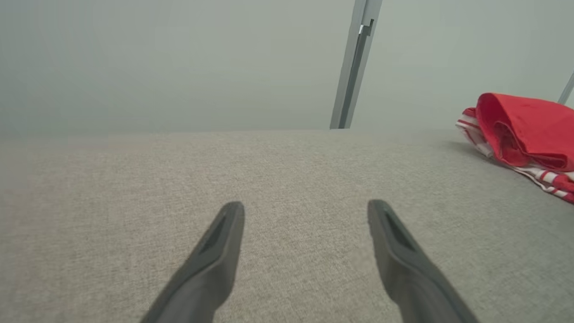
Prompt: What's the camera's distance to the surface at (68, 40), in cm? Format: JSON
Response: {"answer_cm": 50.6}

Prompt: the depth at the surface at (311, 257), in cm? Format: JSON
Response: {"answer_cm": 17.5}

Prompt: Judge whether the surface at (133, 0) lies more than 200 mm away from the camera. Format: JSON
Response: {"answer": true}

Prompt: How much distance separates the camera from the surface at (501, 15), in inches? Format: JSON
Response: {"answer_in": 32.0}

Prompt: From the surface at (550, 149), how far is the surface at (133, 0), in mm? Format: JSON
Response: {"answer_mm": 622}

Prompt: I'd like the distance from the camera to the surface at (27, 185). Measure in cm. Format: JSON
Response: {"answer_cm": 21.3}

